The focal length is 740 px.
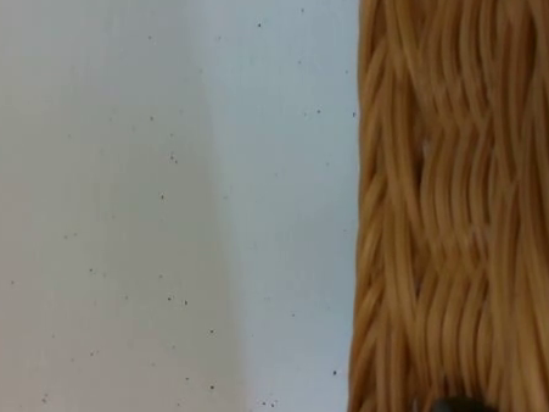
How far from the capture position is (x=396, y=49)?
0.128m

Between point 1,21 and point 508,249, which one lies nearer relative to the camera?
point 508,249

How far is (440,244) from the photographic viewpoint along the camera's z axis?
12.1 centimetres

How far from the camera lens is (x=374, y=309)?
0.131 m

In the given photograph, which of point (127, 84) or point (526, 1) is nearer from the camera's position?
point (526, 1)

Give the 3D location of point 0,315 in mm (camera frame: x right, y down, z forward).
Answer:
(-88, 35, 236)

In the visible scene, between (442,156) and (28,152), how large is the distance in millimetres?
167

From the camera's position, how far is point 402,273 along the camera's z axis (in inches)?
4.98

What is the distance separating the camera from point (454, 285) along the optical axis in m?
0.117

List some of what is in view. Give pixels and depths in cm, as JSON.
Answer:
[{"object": "woven wall", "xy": [480, 209], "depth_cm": 11.4}]

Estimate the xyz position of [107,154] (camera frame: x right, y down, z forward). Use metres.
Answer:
(-0.057, -0.018, 0.255)

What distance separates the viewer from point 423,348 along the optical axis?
0.403ft

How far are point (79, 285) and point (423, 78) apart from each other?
0.158 m

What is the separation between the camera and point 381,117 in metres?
0.129

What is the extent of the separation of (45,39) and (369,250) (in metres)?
0.168

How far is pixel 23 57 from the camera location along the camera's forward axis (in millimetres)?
251
